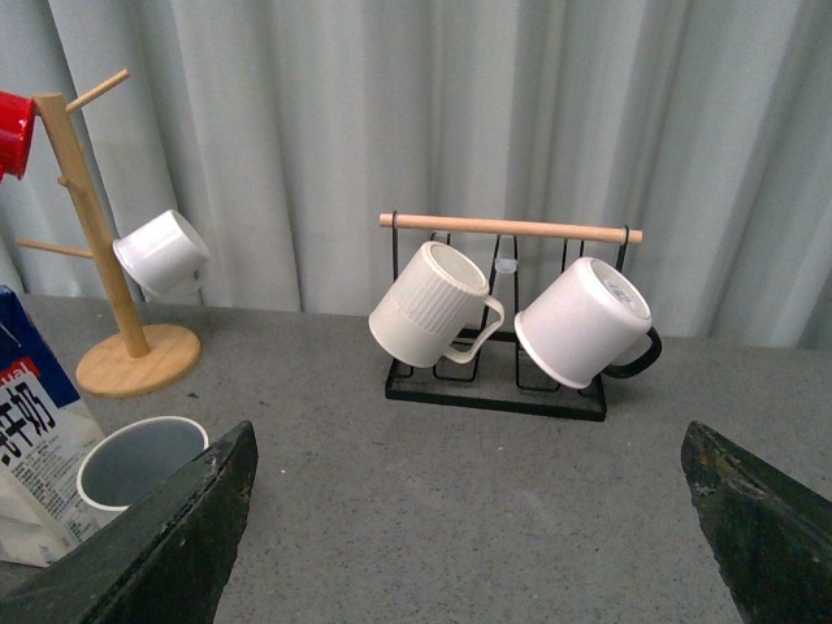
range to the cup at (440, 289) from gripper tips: 36 cm
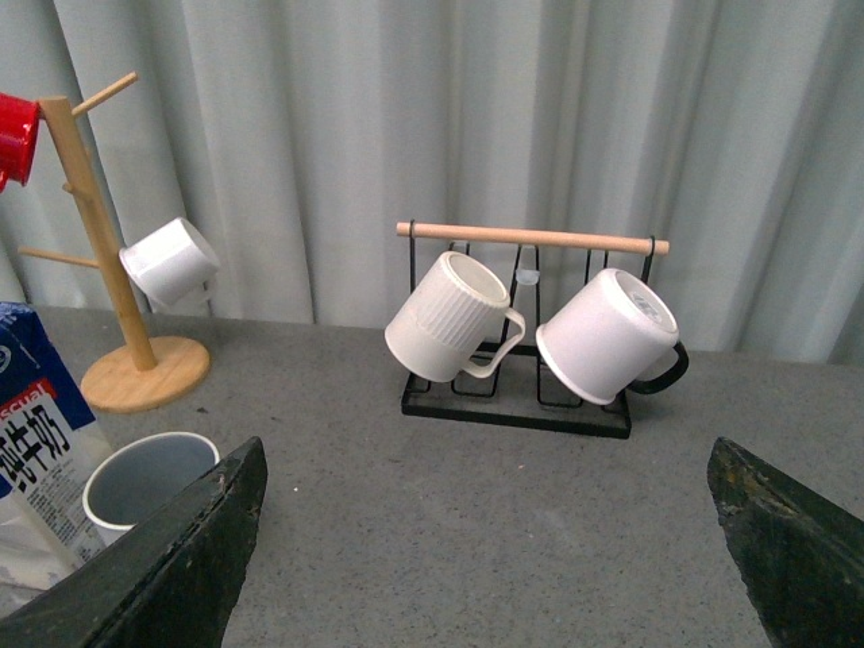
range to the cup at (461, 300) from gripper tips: 36 cm
